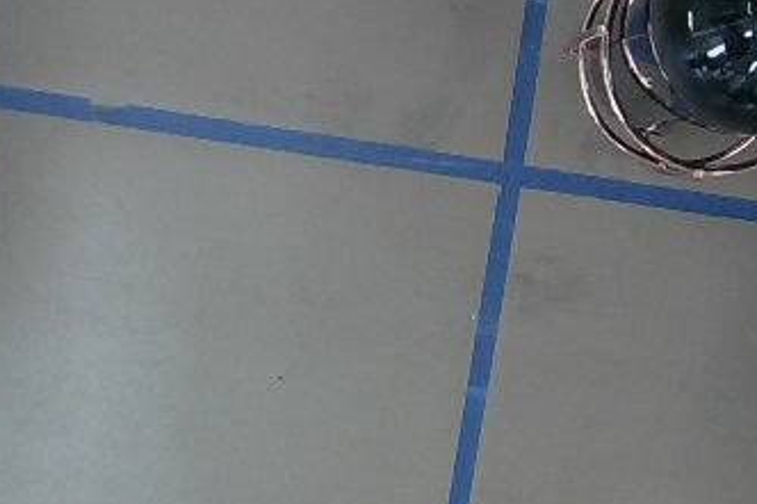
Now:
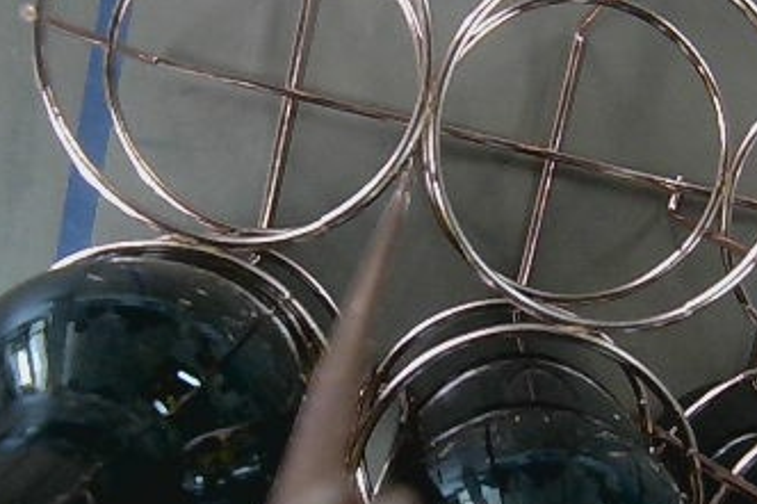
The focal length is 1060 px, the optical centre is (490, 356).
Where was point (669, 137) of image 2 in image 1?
out of view
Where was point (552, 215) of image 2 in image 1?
out of view
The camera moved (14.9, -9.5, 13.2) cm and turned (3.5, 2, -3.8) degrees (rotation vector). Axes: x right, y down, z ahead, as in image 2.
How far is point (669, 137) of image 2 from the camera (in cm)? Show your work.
Same point in image 1: out of view, so can't triangulate
Depth ≈ 35.4 cm
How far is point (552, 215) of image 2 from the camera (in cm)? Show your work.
Same point in image 1: out of view, so can't triangulate
Depth ≈ 35.6 cm
